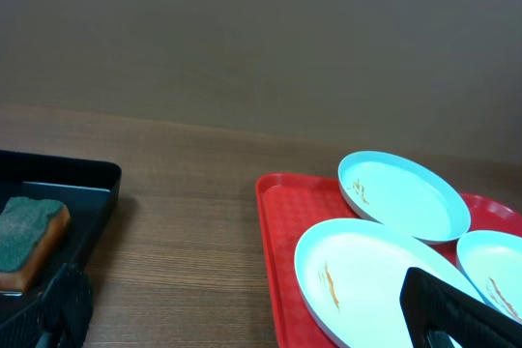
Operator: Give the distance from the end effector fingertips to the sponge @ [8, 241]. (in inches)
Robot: 10.1 in
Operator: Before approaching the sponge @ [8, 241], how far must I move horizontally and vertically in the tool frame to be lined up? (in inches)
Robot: Left: 7.7 in, down: 3.6 in
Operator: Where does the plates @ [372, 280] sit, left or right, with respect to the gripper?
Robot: Right
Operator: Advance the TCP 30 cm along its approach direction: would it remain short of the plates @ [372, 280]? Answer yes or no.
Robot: No
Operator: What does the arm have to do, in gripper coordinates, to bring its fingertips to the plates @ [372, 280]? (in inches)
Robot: Right: 5.4 in, down: 6.8 in, forward: 7.0 in
